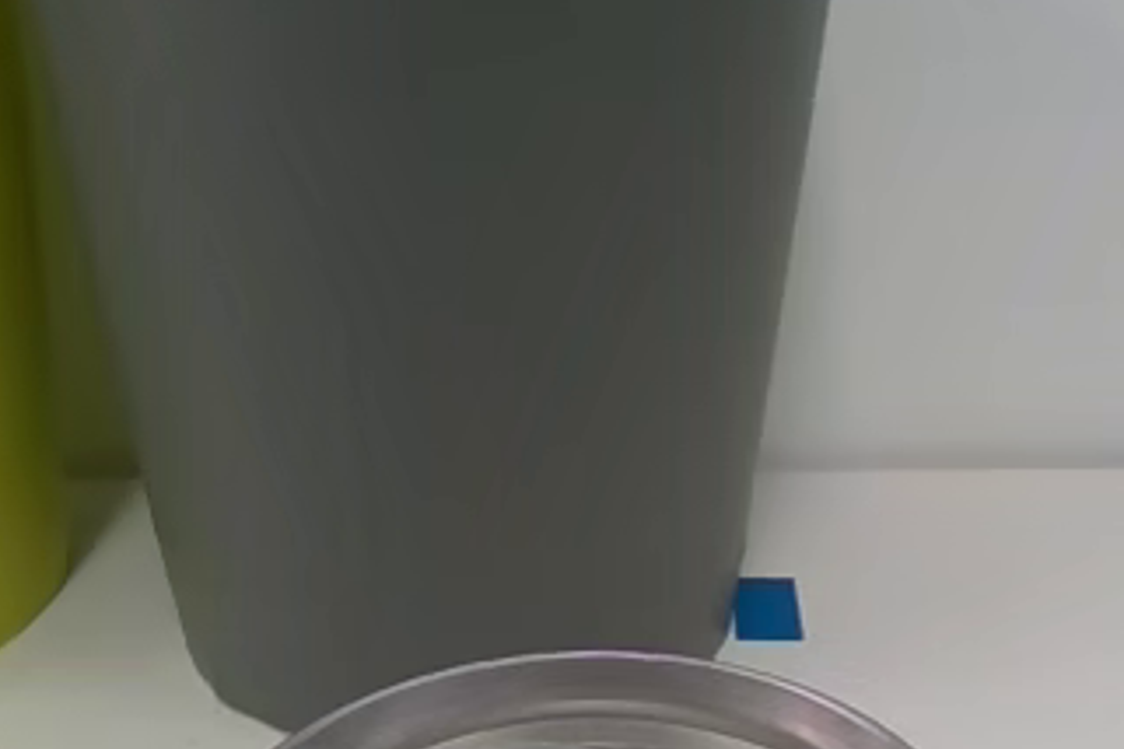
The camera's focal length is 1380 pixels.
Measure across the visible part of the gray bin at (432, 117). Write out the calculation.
Actual span ≈ 16.6 cm
Edges: (80, 192), (818, 66)
Span in the image = sqrt((818 - 80)^2 + (192 - 66)^2) = 749 px
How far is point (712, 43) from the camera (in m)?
0.273
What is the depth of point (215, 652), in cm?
35.0
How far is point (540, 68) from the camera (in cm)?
25.8
